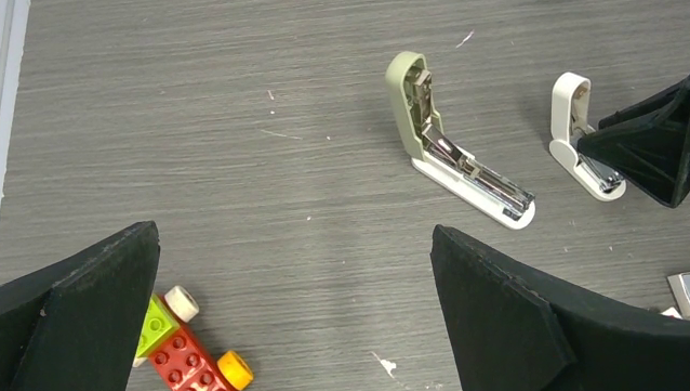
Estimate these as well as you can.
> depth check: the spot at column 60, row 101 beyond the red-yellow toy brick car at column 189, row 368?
Yes
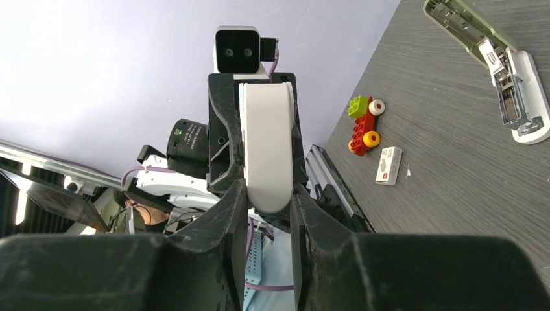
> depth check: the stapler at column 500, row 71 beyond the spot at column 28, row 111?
No
